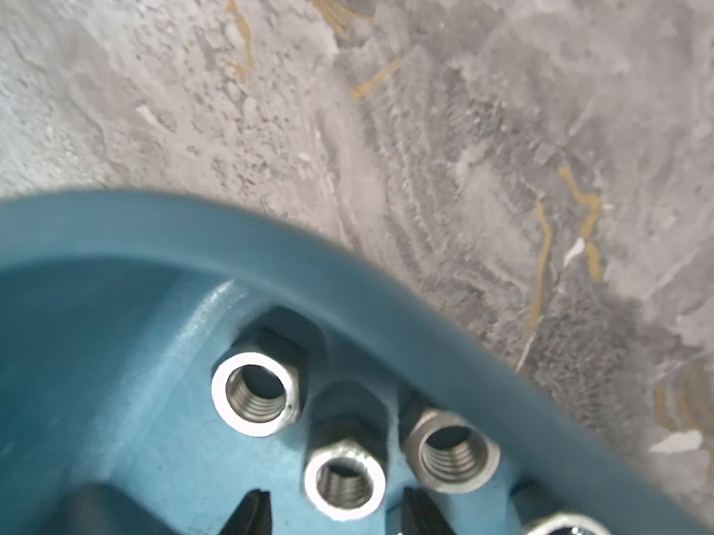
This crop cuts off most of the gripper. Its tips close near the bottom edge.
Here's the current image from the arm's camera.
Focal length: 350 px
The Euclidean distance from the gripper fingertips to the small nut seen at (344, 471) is 10 millimetres.
